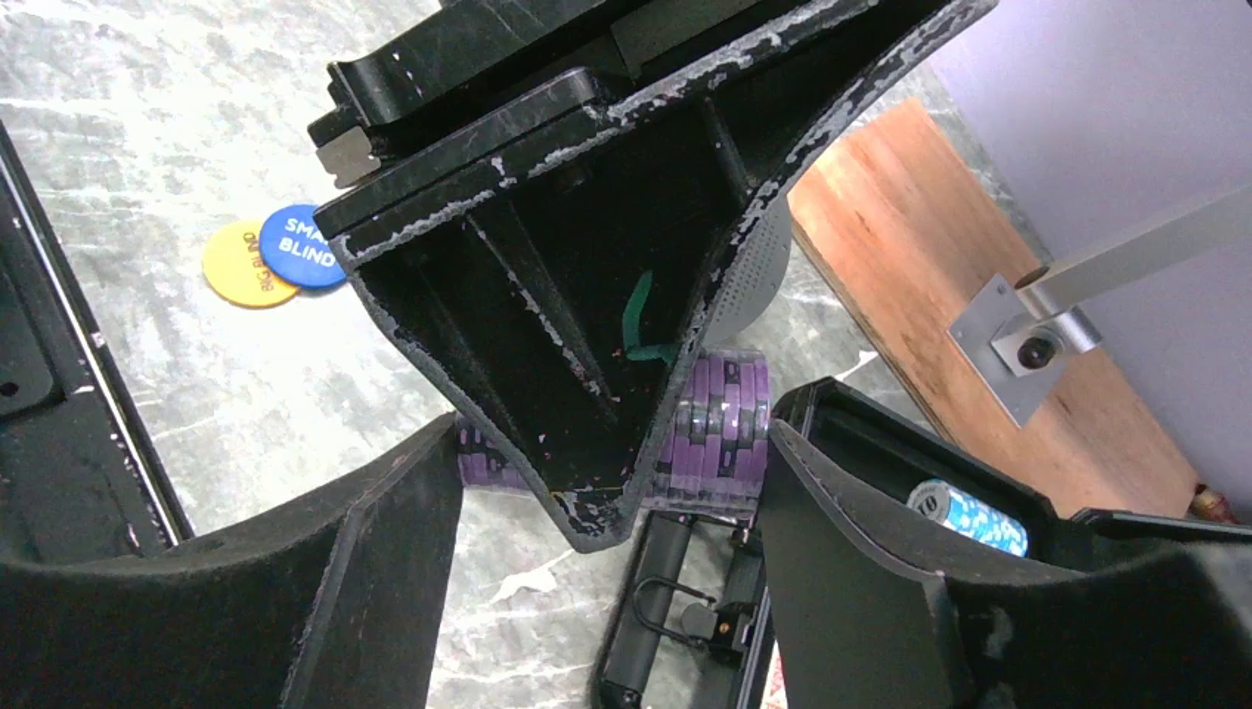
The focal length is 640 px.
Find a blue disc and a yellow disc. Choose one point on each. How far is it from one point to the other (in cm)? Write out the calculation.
Blue disc: at (297, 257), depth ≈ 33.3 cm
Yellow disc: at (245, 284), depth ≈ 32.4 cm
Difference in the image plane ≈ 2.6 cm
Depth difference = 33.3 − 32.4 = 0.9 cm
Straight-line distance = √(difference in the image plane² + depth difference²) = √(2.6² + 0.9²) = 2.8 cm
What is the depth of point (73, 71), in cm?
32.6
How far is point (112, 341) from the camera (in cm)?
29.7
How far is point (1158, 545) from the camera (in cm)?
41.0
